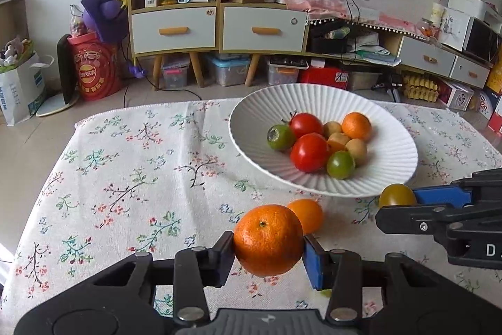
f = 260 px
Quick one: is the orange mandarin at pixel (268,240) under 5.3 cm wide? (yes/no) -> Yes.
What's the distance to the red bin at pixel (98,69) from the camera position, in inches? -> It's 37.7 in away.
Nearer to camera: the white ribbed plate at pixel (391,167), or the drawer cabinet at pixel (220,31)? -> Going with the white ribbed plate.
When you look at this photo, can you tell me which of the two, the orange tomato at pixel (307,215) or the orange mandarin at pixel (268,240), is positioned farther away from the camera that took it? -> I think the orange tomato.
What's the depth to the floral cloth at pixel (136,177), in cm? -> Close to 25.3 cm.
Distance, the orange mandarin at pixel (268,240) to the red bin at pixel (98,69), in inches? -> Roughly 50.2 in.
